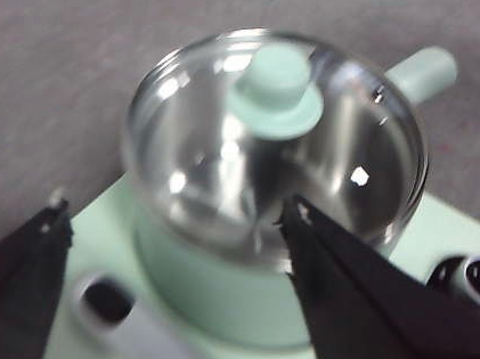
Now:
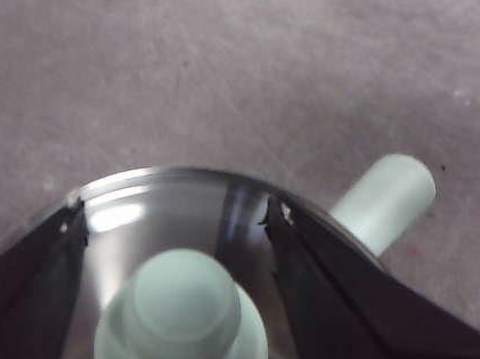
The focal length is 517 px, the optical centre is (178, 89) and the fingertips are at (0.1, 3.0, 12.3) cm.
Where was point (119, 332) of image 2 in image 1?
[241, 89]
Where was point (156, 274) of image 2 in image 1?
[268, 55]
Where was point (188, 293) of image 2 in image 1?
[285, 67]
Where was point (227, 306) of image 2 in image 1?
[304, 76]
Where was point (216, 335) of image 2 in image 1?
[297, 88]
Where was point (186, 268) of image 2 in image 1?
[284, 57]
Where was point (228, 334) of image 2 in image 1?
[302, 90]
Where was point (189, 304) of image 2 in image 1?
[285, 71]
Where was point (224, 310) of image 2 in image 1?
[303, 77]
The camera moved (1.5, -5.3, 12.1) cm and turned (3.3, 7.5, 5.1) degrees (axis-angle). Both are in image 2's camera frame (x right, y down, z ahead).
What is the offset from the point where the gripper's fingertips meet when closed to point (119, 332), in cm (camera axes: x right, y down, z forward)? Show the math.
In image 1: (241, 89)
Lens distortion: small
Corrected for the turn = (241, 89) rotated by (-3.3, -7.5, -5.1) degrees = (174, 116)
Shift in y = 116 - 332 = -216 px
Pixels from centre = 116 - 89 = 27 px
Depth = (focal length * move down - pixels from centre * move ahead) / shift = (517 * (-5.3) - 27 * 12.1) / (-216) = (-2740.1 - 326.7) / (-216) = -3066.8 / (-216) = 14.2 cm
Right of the camera = (x - centre x) * depth / focal length = (119 - 178) * 14.2 / 517 = -1.6 cm
Down from the camera = (y - centre y) * depth / focal length = (332 - 89) * 14.2 / 517 = 6.7 cm
Offset = (right, down, depth) - fingertips = (-1.6, 6.7, 14.2) - (0.1, 3.0, 12.3) = (-1.7, 3.7, 1.9) cm
Between the fingers? no
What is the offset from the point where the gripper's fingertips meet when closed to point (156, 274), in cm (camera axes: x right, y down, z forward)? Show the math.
In image 1: (268, 55)
Lens distortion: small
Corrected for the turn = (268, 55) rotated by (-3.3, -7.5, -5.1) degrees = (197, 80)
Shift in y = 80 - 274 = -194 px
Pixels from centre = 80 - 89 = -9 px
Depth = (focal length * move down - pixels from centre * move ahead) / shift = (517 * (-5.3) - (-9) * 12.1) / (-194) = (-2740.1 - (-108.9)) / (-194) = -2631.2 / (-194) = 13.6 cm
Right of the camera = (x - centre x) * depth / focal length = (156 - 178) * 13.6 / 517 = -0.6 cm
Down from the camera = (y - centre y) * depth / focal length = (274 - 89) * 13.6 / 517 = 4.9 cm
Offset = (right, down, depth) - fingertips = (-0.6, 4.9, 13.6) - (0.1, 3.0, 12.3) = (-0.7, 1.9, 1.3) cm
Between the fingers? no
